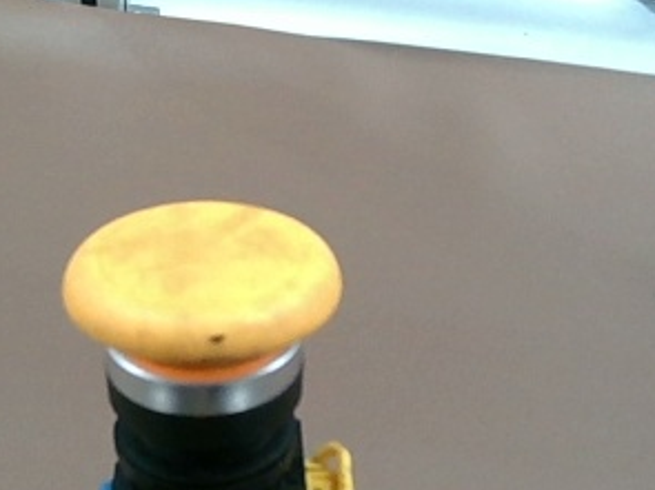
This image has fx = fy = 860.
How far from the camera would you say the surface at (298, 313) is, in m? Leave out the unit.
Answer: 0.109
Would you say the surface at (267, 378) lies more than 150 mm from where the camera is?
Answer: No
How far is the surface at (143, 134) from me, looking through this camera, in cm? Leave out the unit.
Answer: 45.0
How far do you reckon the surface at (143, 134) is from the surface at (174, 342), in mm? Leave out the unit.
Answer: 363
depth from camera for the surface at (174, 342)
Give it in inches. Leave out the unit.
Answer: 4.0
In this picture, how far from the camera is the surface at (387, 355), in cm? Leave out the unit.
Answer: 32.7
